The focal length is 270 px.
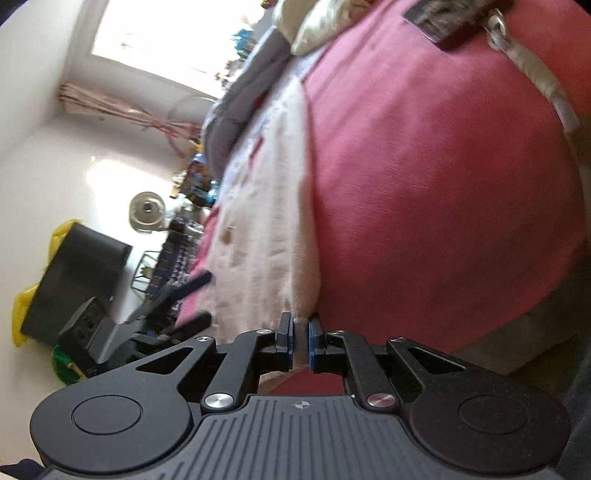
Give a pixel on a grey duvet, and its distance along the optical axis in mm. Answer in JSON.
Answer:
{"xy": [243, 92], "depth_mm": 984}

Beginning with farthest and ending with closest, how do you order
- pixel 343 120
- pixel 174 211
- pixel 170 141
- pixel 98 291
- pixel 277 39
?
pixel 170 141 > pixel 174 211 > pixel 98 291 > pixel 277 39 > pixel 343 120

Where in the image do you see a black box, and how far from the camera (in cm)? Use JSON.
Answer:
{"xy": [77, 280], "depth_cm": 127.5}

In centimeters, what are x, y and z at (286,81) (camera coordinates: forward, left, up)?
(73.0, 4.9, 53.1)

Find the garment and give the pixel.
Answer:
(266,206)

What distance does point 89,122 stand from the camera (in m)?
2.05

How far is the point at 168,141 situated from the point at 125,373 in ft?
9.70

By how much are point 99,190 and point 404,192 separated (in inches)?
97.53

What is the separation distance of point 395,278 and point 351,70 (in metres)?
0.29

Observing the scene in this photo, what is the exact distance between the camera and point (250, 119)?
1065mm

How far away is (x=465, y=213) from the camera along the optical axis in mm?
101

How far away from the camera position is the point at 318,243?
0.18 m

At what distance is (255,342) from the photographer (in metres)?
0.09

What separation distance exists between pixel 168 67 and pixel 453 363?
318.1cm

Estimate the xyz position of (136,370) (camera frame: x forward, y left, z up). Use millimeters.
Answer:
(64, 48, -33)

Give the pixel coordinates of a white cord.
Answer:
(539, 77)

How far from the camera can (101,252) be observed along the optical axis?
148.3cm

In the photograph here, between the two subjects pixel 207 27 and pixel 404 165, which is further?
pixel 207 27

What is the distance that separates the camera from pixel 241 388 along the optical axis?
63mm

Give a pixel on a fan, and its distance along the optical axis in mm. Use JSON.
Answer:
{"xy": [147, 212], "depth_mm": 1491}

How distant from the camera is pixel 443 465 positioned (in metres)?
0.04

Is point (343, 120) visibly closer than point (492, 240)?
No
